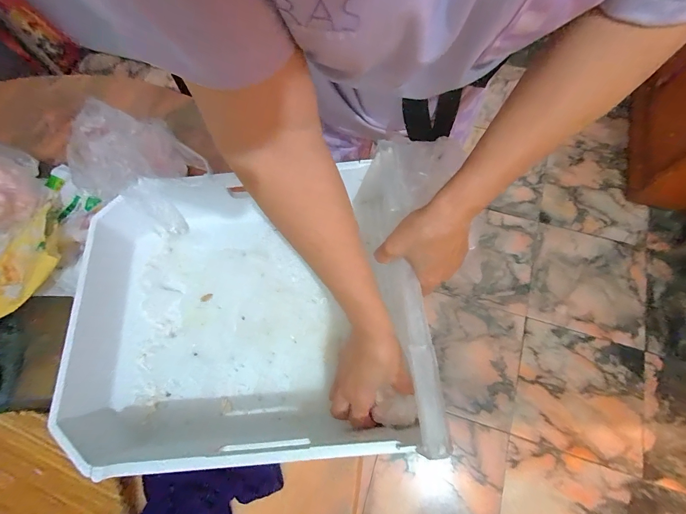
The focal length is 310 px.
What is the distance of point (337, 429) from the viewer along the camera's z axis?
0.40 m

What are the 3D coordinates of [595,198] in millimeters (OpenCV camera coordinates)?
(1035, -241, 1290)

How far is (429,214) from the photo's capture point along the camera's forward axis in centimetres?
31.2

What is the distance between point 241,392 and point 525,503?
1.06 metres

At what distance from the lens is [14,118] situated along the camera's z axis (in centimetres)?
64.6

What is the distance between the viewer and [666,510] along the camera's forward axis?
945 millimetres

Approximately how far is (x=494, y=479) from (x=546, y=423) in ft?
0.81

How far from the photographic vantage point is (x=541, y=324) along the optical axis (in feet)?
3.78

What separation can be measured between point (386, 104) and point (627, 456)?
4.369 ft

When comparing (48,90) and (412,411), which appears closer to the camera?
(412,411)

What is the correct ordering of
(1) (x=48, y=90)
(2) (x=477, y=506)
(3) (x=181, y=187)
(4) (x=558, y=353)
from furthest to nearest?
(4) (x=558, y=353) > (2) (x=477, y=506) > (1) (x=48, y=90) > (3) (x=181, y=187)

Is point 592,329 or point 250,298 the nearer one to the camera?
point 250,298

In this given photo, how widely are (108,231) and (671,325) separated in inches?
65.11

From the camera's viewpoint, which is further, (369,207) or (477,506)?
(477,506)

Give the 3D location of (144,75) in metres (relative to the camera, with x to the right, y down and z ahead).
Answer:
(-1.034, -0.944, 1.637)

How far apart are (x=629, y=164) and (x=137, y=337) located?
1749 mm

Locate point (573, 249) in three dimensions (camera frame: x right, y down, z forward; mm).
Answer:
(909, -28, 1239)

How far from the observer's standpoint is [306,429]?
412 mm

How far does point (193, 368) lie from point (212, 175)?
271 millimetres

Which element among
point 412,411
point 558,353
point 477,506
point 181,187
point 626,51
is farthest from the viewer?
point 558,353

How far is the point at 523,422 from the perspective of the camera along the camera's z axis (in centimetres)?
103.6

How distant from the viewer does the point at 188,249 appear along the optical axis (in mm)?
506

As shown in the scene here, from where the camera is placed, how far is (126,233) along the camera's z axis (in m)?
0.46
